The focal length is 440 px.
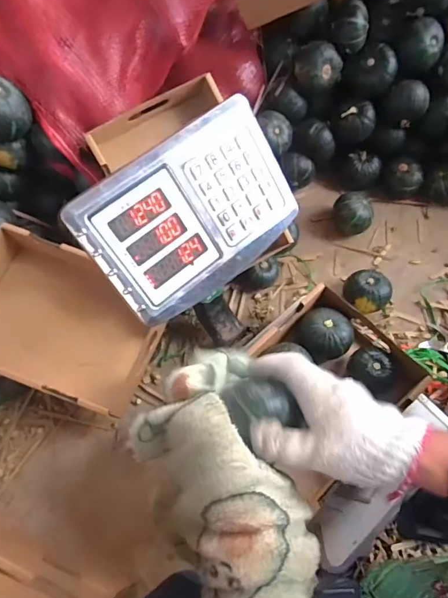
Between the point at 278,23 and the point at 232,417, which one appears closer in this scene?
the point at 232,417

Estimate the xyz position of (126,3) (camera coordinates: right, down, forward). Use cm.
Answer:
(-14.8, -46.1, 74.7)

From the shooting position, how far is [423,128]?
87.7 cm

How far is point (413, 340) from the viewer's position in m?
0.794

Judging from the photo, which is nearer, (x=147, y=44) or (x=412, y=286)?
(x=147, y=44)

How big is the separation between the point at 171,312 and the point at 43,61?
0.491 meters

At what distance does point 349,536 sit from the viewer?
1.920 feet

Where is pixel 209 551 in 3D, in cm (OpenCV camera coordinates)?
(-1.0, 18.6, 31.3)

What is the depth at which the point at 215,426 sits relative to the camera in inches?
12.97

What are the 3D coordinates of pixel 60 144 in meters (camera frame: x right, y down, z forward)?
(-0.263, -0.249, 0.768)

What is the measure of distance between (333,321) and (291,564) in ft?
1.329

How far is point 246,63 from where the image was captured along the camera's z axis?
2.764ft

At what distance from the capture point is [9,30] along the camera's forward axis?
748 mm

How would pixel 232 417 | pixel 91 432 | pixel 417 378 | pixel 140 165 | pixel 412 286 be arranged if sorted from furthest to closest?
pixel 412 286 > pixel 91 432 > pixel 417 378 > pixel 140 165 > pixel 232 417

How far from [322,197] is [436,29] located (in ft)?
1.117

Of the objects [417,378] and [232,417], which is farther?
[417,378]

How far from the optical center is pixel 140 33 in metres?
0.758

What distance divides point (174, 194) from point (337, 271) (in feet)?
1.538

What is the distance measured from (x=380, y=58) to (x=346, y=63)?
59 mm

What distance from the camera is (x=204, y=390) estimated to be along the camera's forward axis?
0.356m

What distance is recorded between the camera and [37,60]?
74.3cm

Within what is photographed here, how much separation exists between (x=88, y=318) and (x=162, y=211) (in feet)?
1.071

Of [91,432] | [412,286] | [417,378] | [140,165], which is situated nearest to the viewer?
[140,165]
